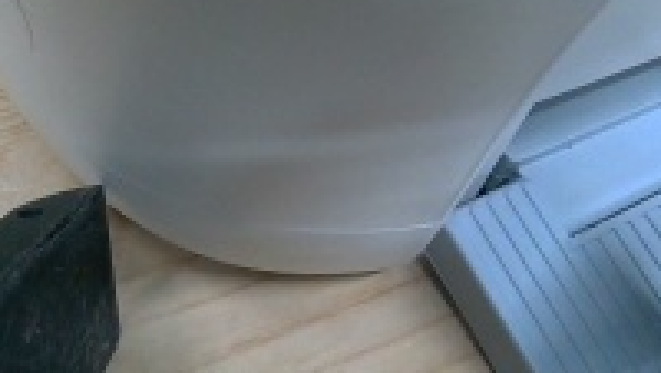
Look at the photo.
- the foot pedal at pixel [616, 302] depth value: 0.095 meters
- depth of the surface at [375, 341]: 0.107 meters
- the surface at [497, 262] camera range: 0.094 meters
- distance the surface at [117, 354] to the surface at [510, 28]: 0.069 meters
- the surface at [414, 156] depth (from camera): 0.084 meters
- the surface at [117, 354] z-depth: 0.100 meters
- 3D dist the surface at [497, 262] to the foot pedal at pixel [616, 302]: 0.017 meters
